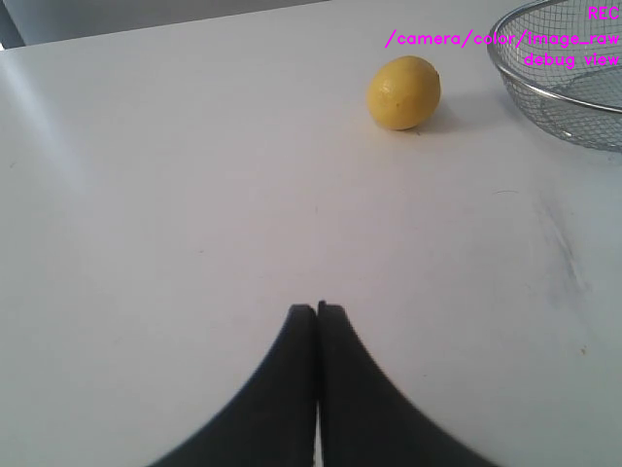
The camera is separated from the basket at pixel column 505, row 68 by 0.36 metres.
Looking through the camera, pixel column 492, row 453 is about 0.21 metres away.
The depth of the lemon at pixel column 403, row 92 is 0.37 metres.
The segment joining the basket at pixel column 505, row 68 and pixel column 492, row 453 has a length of 0.27 metres.
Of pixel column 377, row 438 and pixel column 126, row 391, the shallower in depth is pixel column 377, row 438.
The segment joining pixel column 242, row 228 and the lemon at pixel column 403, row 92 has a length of 0.16 metres.
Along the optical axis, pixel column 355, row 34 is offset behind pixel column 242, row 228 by 0.23 metres.
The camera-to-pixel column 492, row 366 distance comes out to 0.24 metres.
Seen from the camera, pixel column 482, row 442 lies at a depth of 0.21 metres.
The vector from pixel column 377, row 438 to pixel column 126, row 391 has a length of 0.22 metres.
